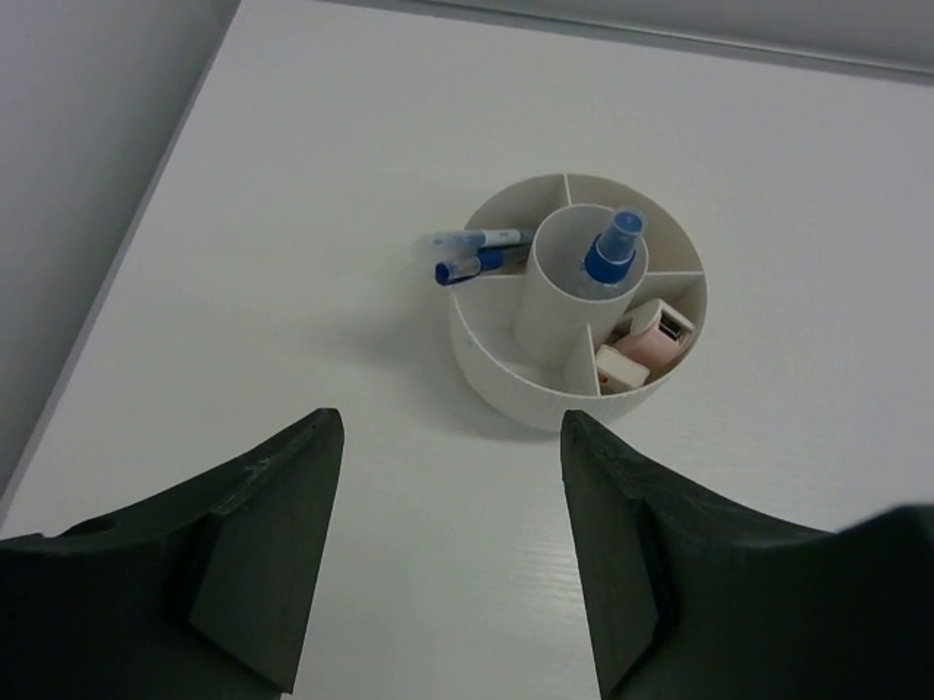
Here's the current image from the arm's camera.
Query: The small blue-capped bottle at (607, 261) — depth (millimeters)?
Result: 279 millimeters.
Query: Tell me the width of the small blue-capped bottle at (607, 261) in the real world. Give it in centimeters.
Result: 2.1 centimeters.
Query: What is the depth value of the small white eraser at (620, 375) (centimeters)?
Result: 31.0 centimeters.
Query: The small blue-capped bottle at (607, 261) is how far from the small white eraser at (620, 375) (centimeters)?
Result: 6.6 centimeters.
